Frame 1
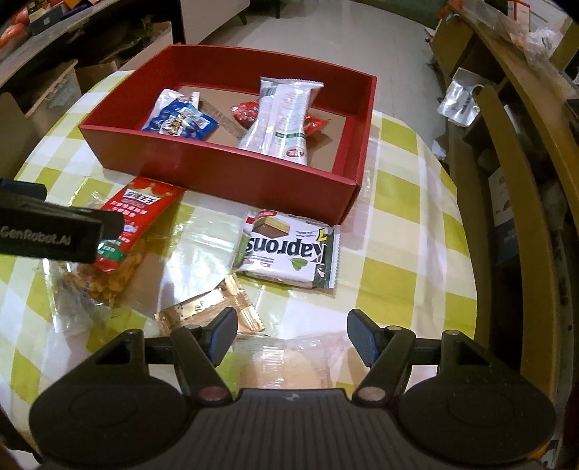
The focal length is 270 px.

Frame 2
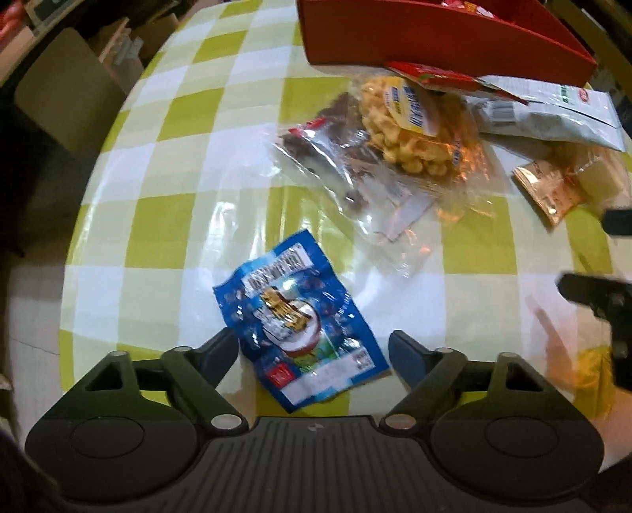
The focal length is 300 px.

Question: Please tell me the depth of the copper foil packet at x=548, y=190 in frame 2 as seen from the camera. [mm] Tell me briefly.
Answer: It's roughly 162 mm from the lens.

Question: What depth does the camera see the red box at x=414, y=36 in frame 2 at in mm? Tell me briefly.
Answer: Estimated at 174 mm.

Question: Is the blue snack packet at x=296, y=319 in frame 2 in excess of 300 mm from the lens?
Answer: No

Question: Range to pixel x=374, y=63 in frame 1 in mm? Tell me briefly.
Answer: That's 886 mm.

